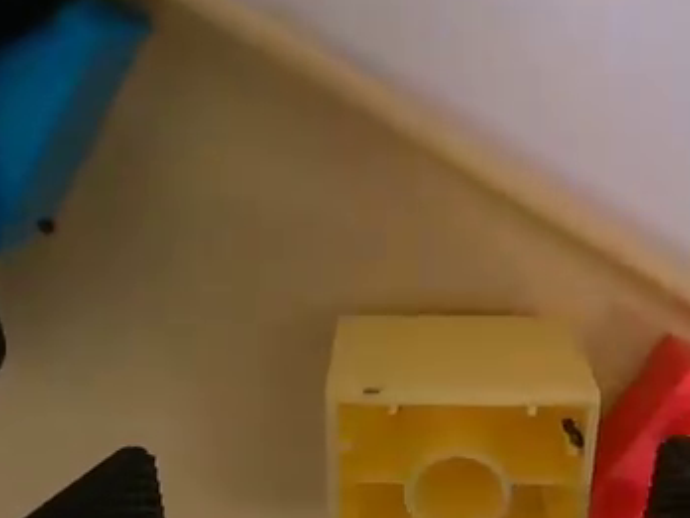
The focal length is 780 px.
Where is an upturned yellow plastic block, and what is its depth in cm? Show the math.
Position in the image: (464, 360)
Endpoints: (334, 494), (587, 494)
Apparent size = 587 - 334 = 253 px
Physical size ~ 3.1 cm
Distance = focal length * physical size / apparent size = 780 * 3.1 / 253 = 9.6 cm
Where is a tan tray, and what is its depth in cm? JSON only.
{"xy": [219, 318], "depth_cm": 11.5}
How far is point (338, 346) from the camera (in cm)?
10.2
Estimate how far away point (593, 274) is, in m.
0.11
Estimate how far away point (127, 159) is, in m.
0.11
